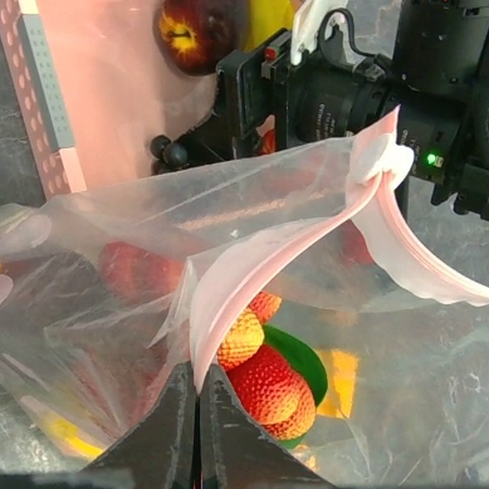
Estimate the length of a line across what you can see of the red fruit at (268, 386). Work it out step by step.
Physical size ≈ 3.3 cm
Edge pixels: (247, 360), (291, 415)
Size in pixels = √((291 − 247)² + (415 − 360)²) = 70 px
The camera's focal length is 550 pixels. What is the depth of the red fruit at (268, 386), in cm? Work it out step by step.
Distance from the camera = focal length × physical size / size in pixels = 550 × 3.3 / 70 = 25.9 cm
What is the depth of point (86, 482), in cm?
3.4
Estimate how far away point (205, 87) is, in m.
0.48
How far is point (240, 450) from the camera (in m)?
0.09
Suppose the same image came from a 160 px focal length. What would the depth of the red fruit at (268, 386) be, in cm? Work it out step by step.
Distance from the camera = focal length × physical size / size in pixels = 160 × 3.3 / 70 = 7.5 cm
